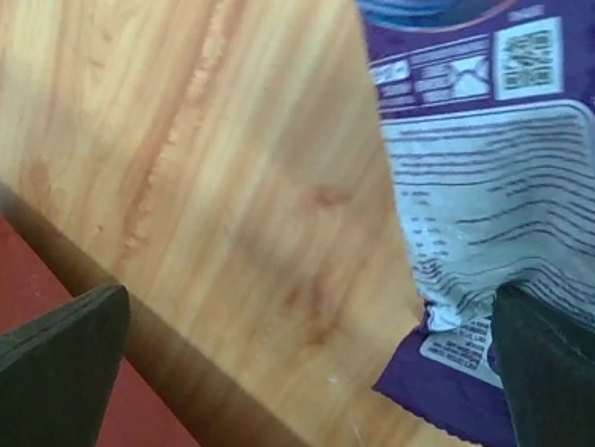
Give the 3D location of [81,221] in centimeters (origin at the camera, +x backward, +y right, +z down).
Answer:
(-26.1, -8.9, -0.1)

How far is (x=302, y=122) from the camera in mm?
175

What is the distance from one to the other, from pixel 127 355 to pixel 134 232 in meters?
0.06

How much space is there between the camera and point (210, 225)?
21.1 centimetres

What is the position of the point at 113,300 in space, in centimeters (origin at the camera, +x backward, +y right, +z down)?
(-14.5, -4.2, 1.8)

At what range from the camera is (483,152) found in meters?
0.12

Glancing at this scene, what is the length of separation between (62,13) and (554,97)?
19.3cm

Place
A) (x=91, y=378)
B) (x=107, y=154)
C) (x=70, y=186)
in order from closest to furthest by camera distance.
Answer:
(x=91, y=378)
(x=107, y=154)
(x=70, y=186)

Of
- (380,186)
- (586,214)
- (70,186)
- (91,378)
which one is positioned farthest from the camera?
(70,186)

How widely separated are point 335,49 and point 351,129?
21 millimetres

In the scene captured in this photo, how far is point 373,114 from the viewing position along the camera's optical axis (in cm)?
16.0

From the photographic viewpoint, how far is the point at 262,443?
22.2cm

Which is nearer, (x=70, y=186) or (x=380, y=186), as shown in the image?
(x=380, y=186)

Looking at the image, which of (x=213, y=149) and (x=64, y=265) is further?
(x=64, y=265)

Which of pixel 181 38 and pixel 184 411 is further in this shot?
pixel 184 411

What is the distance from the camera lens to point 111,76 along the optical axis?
0.740 feet

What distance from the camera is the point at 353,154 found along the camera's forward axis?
0.548 feet

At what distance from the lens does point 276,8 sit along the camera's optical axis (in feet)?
0.56

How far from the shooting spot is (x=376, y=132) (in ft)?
0.53

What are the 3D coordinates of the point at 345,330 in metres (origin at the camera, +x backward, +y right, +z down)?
(-0.184, 0.014, 0.032)

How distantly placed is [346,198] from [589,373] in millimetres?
90
